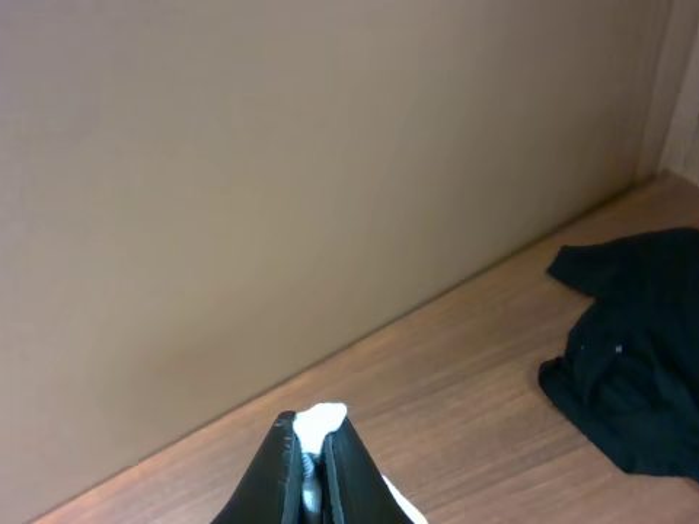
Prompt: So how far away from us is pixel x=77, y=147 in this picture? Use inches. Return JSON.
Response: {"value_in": 13.5}

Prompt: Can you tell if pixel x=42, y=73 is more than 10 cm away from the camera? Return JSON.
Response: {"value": true}

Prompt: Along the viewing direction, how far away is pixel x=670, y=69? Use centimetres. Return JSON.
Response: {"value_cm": 53.5}

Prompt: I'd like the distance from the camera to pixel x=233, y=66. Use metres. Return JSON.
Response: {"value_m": 0.348}

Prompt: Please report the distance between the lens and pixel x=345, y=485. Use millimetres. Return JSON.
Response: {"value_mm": 64}

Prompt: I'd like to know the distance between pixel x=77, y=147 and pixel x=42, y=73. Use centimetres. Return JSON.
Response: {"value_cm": 5.8}

